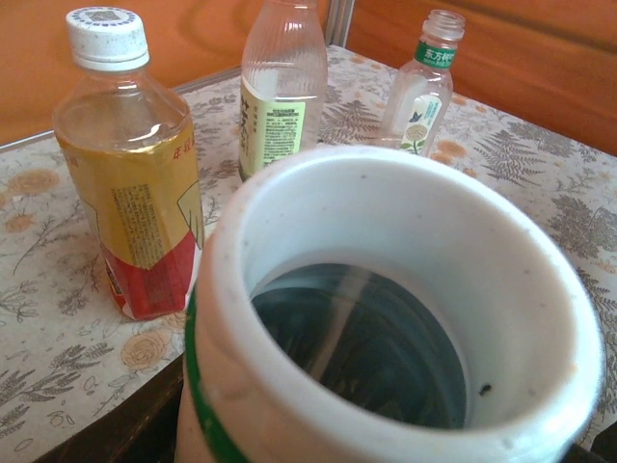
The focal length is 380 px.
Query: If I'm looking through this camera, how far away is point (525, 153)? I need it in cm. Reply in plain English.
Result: Roughly 53.4 cm.
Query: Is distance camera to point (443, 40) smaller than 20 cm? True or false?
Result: false
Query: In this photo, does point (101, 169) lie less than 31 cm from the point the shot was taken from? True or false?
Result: true
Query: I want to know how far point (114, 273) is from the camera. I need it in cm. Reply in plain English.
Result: 22.6 cm.
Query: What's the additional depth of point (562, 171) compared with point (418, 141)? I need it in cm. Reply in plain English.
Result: The gap is 7.6 cm.
